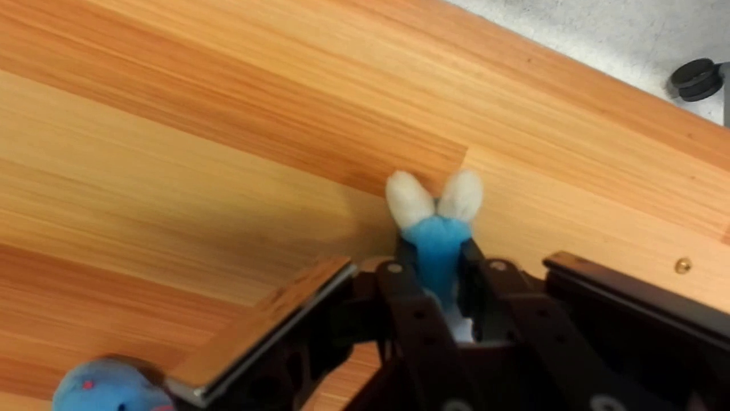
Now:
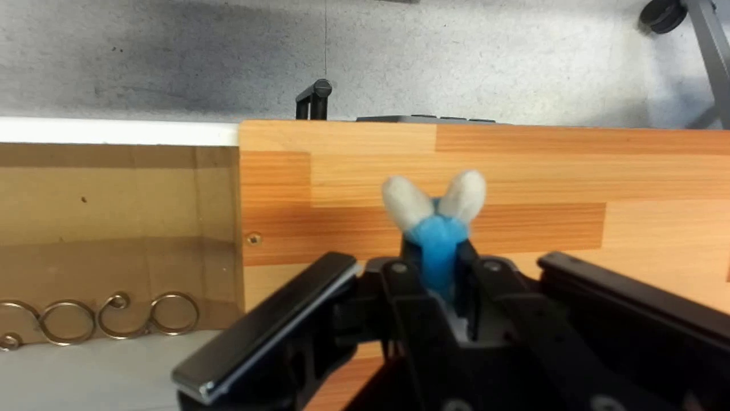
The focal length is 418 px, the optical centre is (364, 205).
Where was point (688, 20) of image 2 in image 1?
[720, 96]
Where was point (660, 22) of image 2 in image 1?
[690, 87]
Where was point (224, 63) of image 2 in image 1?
out of view
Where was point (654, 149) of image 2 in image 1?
[574, 95]
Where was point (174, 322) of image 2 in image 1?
out of view
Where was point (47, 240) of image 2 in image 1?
out of view
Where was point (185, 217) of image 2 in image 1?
out of view
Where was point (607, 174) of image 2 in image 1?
[492, 104]
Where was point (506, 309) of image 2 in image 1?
on the gripper
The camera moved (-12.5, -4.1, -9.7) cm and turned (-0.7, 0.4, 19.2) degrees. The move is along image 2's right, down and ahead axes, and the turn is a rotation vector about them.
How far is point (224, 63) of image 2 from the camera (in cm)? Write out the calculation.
Same point in image 1: out of view, so can't triangulate
Depth by eye ≈ 75.4 cm
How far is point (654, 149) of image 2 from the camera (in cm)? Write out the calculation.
Same point in image 1: (574, 95)
Lens distortion: small
With the camera's turn undone = (574, 95) rotated by (0.7, -0.4, -19.2) degrees = (523, 27)
Parallax in x = 523 − 654 = -131 px
Pixels from centre = 523 − 364 = 159 px
Depth = (focal length × move right − pixels from centre × move ahead) ÷ parallax = (418 × (-12.5) − 159 × (-9.7)) ÷ (-131) = (-5225 − (-1542.3)) ÷ (-131) = -3682.7 ÷ (-131) = 28.1 cm
